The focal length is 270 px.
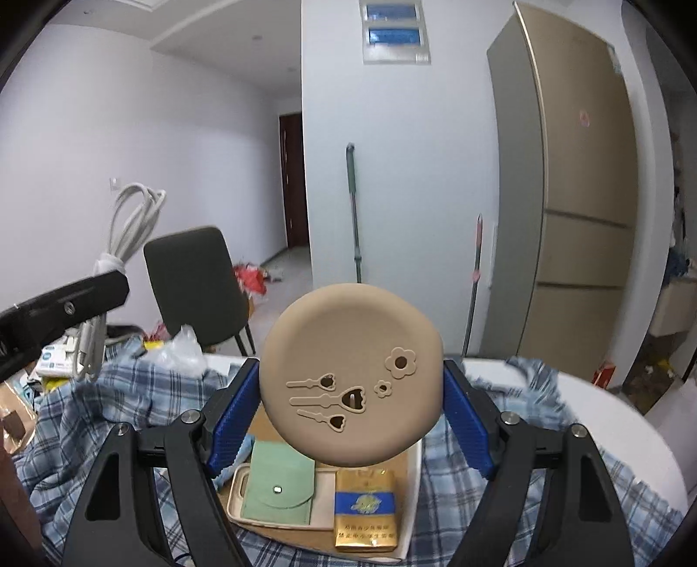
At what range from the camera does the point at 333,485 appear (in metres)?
0.224

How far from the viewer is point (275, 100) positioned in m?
3.231

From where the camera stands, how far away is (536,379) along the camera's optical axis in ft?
1.039

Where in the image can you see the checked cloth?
(531, 503)

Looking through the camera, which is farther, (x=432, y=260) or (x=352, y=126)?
(x=432, y=260)

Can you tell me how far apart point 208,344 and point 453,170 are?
1385mm

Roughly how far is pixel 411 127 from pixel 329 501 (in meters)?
1.324

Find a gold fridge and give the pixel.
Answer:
(580, 183)

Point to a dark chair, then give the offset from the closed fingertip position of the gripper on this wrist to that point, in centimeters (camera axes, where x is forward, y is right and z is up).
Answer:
(196, 284), offset (81.5, -59.8, 6.5)

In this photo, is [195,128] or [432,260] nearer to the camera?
[432,260]

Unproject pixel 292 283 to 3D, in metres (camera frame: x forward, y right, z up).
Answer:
(2.868, -0.597, 0.083)

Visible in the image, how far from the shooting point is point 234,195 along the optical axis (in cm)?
265.2

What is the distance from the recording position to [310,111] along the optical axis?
1.092 meters

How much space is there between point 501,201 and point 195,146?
242.8 centimetres

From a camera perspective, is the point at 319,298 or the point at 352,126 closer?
the point at 319,298

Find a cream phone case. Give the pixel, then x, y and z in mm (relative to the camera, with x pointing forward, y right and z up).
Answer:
(325, 493), at (214, -22, -205)

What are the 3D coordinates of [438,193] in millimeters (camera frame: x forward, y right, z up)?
(1149, 431, 457)

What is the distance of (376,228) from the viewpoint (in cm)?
126.6

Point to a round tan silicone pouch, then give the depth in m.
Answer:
(349, 380), 0.104 m

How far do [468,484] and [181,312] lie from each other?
1116 mm

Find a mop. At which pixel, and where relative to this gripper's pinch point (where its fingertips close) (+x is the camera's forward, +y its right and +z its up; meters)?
(355,210), offset (1.105, 0.039, 0.422)

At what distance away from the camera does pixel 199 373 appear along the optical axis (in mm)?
373

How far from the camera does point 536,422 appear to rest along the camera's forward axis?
0.215 meters
